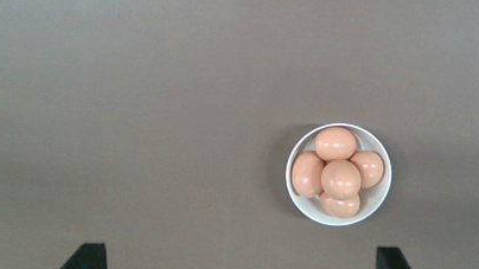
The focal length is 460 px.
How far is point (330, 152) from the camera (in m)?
0.508
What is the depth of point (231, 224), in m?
0.570
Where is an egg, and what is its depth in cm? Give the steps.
Location: (334, 141)
Edges: (315, 143), (356, 143)
Size in pixels = 356 - 315 = 41 px
Actual size: about 4.7 cm
Depth = focal length * actual size / size in pixels = 460 * 4.7 / 41 = 52.7 cm
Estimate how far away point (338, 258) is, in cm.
57.3
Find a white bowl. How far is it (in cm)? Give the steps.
Location: (371, 197)
Edges: (286, 174), (390, 174)
Size in pixels = 390 - 286 = 104 px
Actual size: about 11.8 cm
Depth = focal length * actual size / size in pixels = 460 * 11.8 / 104 = 52.2 cm
